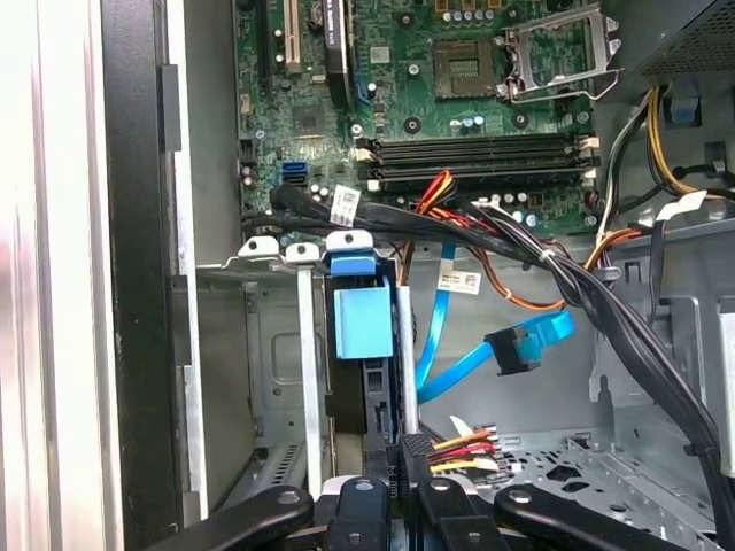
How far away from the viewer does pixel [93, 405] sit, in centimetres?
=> I'd say 32.9 cm.
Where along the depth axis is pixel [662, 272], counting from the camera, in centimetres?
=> I'd estimate 23.9 cm.
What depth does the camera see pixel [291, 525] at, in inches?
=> About 3.9 in from the camera.
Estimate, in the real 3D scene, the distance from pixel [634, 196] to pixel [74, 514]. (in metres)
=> My estimate is 0.463 m.
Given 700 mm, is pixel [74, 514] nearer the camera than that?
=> yes
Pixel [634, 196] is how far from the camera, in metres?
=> Roughly 0.320 m.
